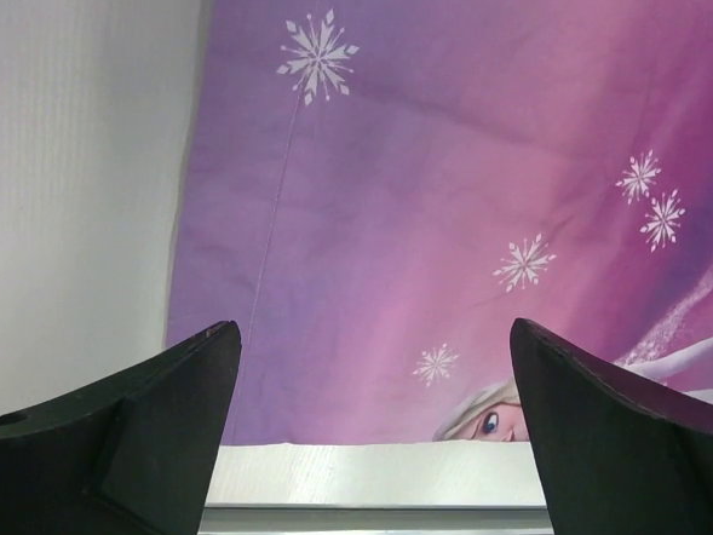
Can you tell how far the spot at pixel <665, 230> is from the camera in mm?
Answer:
approximately 332 mm
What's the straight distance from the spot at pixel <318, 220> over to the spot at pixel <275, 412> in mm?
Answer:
approximately 138 mm
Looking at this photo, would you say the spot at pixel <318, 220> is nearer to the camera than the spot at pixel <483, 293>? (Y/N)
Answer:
Y
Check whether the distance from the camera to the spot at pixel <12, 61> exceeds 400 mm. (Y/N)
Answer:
N
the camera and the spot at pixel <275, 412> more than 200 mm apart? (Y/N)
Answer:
Y
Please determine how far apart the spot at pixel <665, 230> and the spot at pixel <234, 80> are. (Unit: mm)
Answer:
approximately 306 mm
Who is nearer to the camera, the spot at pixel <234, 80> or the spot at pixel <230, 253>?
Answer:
the spot at pixel <234, 80>
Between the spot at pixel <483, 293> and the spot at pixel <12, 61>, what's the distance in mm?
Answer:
approximately 281 mm
